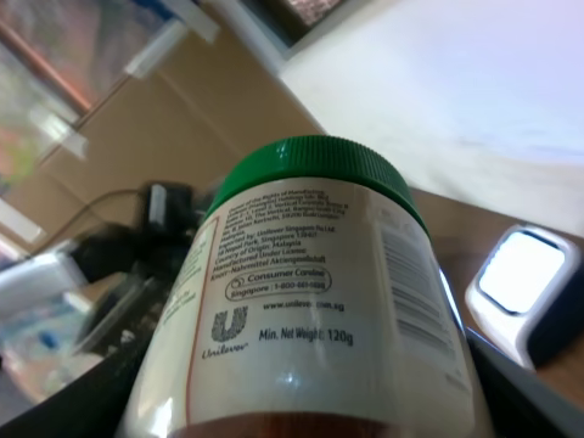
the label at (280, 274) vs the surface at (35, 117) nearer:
the label at (280, 274)
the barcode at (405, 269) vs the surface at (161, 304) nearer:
the barcode at (405, 269)
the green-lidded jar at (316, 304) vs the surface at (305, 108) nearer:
the green-lidded jar at (316, 304)
